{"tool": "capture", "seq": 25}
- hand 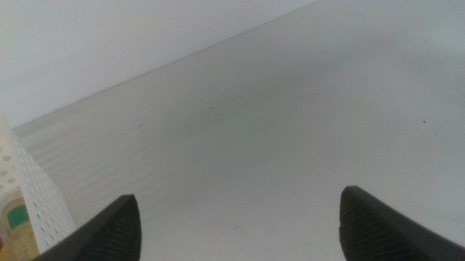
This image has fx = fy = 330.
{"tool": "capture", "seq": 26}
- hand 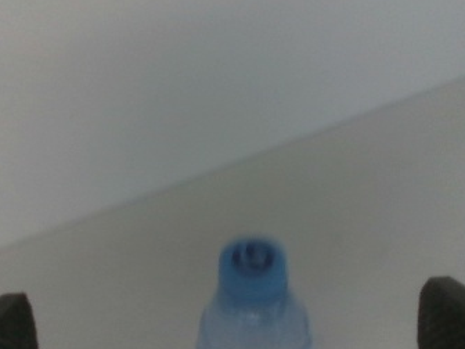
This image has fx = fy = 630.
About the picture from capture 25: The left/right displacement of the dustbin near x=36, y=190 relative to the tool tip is 19.9 centimeters to the left.
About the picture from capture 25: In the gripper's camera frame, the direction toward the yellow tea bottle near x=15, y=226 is down.
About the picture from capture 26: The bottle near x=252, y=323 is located 20.0 centimeters from the end effector's fingertips.
